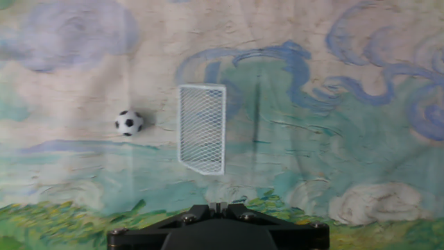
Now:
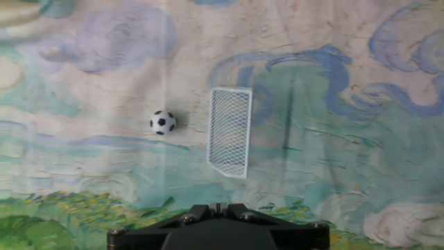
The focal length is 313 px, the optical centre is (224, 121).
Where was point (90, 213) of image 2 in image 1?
[52, 224]
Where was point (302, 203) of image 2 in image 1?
[273, 192]
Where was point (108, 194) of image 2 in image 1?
[71, 203]
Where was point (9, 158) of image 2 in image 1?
out of view
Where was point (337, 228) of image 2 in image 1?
[305, 213]
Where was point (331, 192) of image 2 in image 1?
[299, 180]
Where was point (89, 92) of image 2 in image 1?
[41, 94]
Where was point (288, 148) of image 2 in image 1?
[257, 141]
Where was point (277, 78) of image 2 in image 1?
[243, 73]
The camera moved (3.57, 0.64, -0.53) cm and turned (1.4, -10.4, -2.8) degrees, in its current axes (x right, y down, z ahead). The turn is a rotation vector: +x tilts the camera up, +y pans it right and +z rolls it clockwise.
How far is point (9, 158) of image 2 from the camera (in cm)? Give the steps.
Same point in image 1: out of view, so can't triangulate
Depth ≈ 48.1 cm
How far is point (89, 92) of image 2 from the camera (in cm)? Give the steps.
Same point in image 1: (41, 94)
Lens distortion: small
Corrected for the turn = (41, 94) rotated by (-1.4, 10.4, 2.8) degrees = (112, 97)
Shift in x = 112 - 89 = 23 px
Pixels from centre = 112 - 224 = -112 px
Depth = (focal length · move right - pixels from centre · move ahead) / shift = (313 · 3.57 - (-112) · (-0.53)) / 23 = (1117.41 - 59.36) / 23 = 1058.05 / 23 = 46.0 cm
